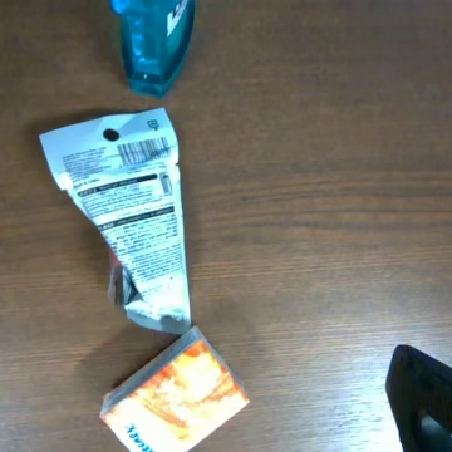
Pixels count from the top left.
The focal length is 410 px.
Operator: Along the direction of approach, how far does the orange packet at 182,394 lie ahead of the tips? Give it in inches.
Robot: approximately 4 in
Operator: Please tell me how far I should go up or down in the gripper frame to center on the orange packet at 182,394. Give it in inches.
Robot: down 5 in
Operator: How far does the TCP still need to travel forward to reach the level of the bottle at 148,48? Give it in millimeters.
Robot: approximately 143 mm
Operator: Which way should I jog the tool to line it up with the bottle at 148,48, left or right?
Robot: left
